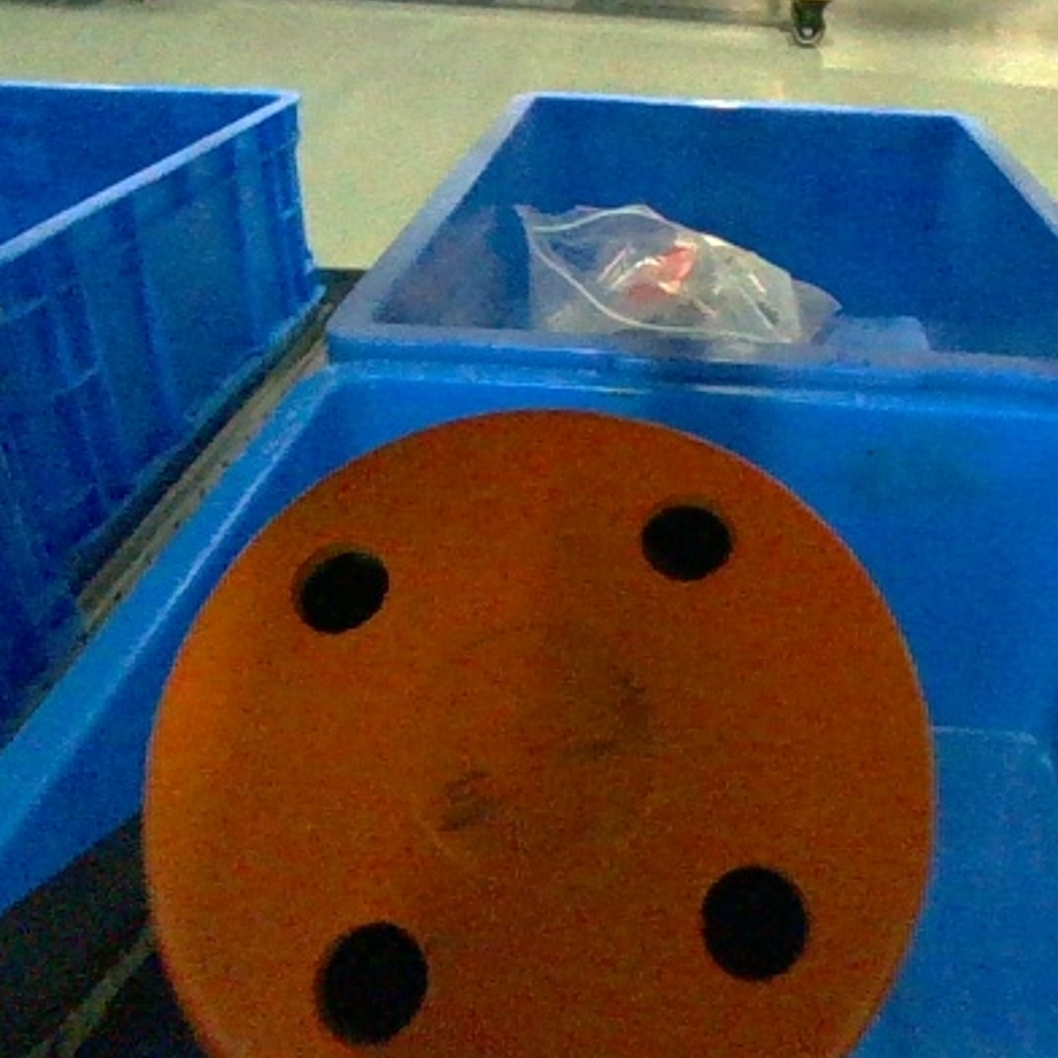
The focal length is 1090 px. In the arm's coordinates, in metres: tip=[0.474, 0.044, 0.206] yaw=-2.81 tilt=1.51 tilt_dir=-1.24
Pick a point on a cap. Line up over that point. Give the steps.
Cap: pixel (543, 762)
Where the gripper would land: below the picture
Error right in the picture: about -0.016 m
Error up in the picture: about -0.026 m (as if seen from straight overhead; perspective puts the point's pixel above the landing spot)
Picture right, in the arm's axes = (cos(yaw), sin(yaw)) = (cos(-2.81), sin(-2.81)) = (-0.946, -0.326)
Picture up, in the arm's axes = (-sin(yaw), cos(yaw)) = (0.326, -0.946)
Move = error right * picture right + error up * picture up = -0.016 * (-0.946, -0.326) + (-0.026) * (0.326, -0.946) = (0.007, 0.030) m
New position = tip + move = (0.474, 0.044) + (0.007, 0.030) = (0.481, 0.074) m
Length of the move = sqrt(0.007^2 + 0.030^2) = 0.031 m
Lined up to begin with (within 0.02 m)? 0.031 >= 0.02, so no
